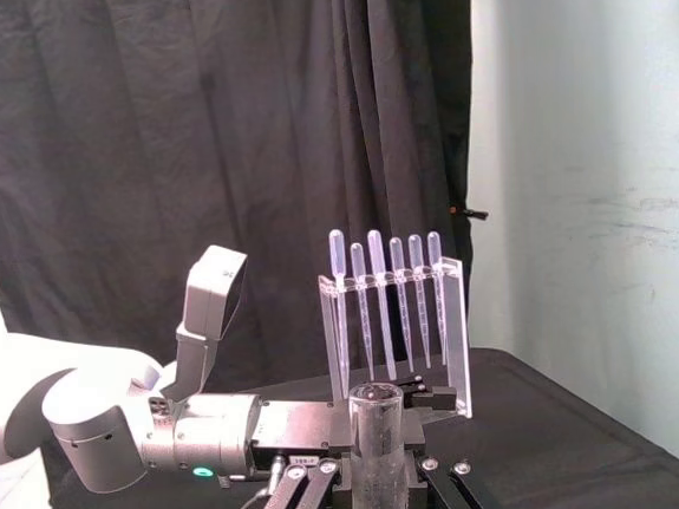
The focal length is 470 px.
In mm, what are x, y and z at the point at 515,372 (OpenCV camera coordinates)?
(246, 165, 641)

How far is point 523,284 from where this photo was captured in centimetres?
113.2

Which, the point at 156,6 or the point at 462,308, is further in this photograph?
the point at 156,6

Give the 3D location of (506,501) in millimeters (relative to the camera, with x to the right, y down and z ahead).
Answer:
(145, 215, 394)

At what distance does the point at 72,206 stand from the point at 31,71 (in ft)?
1.071

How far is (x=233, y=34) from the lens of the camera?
1.075 m

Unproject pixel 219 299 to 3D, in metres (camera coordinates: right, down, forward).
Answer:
(-0.064, 0.024, 0.249)

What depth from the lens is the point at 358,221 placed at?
983 mm

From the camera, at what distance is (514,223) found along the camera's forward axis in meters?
1.134

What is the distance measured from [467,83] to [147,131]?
30.19 inches

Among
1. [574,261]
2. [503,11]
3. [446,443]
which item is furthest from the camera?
[503,11]

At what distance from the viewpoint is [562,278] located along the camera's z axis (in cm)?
97.4

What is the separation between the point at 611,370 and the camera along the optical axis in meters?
0.867

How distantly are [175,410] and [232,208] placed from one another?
0.870 m

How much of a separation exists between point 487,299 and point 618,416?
516 mm

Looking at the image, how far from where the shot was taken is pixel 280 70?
108.7 centimetres

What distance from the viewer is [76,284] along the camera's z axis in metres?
1.199

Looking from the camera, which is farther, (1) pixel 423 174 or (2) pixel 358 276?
(1) pixel 423 174

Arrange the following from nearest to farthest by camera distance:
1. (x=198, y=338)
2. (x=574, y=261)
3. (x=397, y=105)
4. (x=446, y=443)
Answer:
(x=198, y=338)
(x=446, y=443)
(x=397, y=105)
(x=574, y=261)

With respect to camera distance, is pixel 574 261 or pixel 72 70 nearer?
pixel 574 261

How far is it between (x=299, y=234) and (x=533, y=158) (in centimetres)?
56.5

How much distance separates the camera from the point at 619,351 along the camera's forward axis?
839 millimetres

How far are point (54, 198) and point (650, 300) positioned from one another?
1.308 metres
